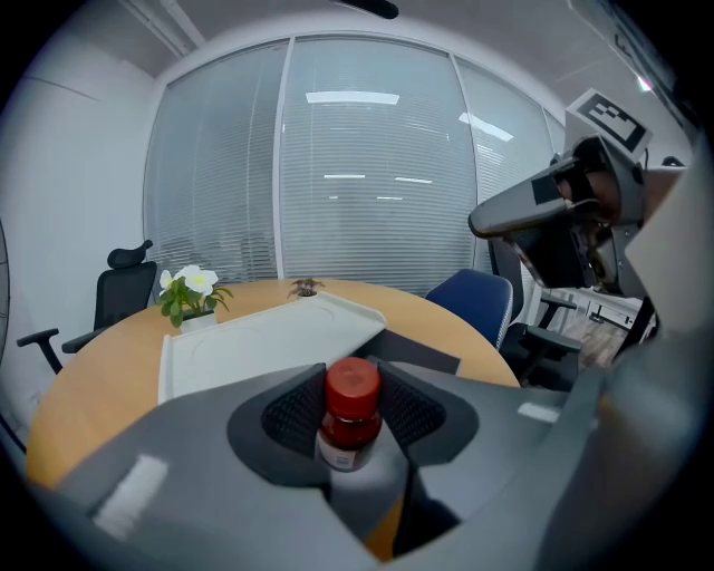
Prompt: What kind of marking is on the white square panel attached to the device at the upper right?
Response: A black-and-white square marker pattern

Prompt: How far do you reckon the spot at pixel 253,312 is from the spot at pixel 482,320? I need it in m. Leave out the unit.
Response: 0.731

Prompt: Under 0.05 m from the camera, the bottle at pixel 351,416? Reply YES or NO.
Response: NO

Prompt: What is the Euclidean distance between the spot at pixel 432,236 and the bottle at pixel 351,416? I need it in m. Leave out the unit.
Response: 0.949

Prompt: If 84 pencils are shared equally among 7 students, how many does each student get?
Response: Each student gets 12 pencils.

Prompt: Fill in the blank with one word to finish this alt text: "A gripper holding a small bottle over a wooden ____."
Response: Table

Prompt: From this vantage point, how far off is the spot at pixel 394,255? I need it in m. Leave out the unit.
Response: 0.865

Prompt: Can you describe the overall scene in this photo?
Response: A gripper holds a small bottle with a red lid in front of a round wooden table in an office-like room. On the table are a white tray and a potted plant with white flowers, with chairs around it. Behind the table are large glass panels with blinds, and another robotic-looking device is at the right.

